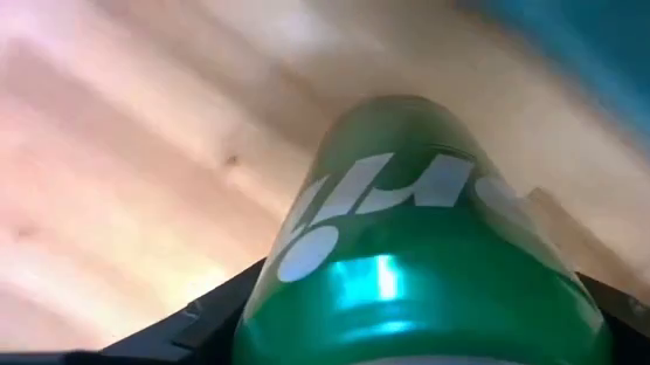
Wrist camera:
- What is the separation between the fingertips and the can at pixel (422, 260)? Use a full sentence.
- The can at pixel (422, 260) lies roughly 5.3 cm from the fingertips.
